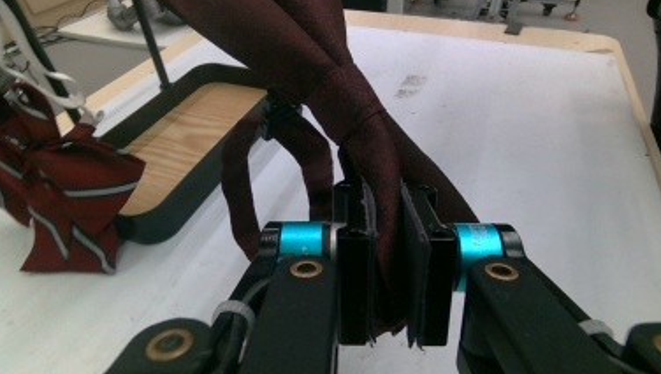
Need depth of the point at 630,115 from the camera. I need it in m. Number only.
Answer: 0.346
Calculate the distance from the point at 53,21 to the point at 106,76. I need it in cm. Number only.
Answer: 91.8
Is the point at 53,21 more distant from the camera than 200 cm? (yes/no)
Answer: Yes
